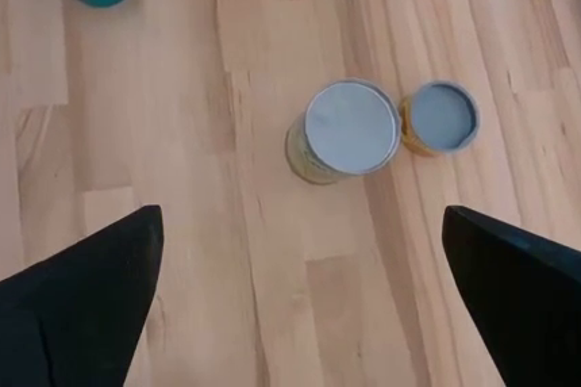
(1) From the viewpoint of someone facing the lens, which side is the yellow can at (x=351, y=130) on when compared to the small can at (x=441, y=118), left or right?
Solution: right
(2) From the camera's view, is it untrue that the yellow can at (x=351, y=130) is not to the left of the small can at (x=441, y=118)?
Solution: yes
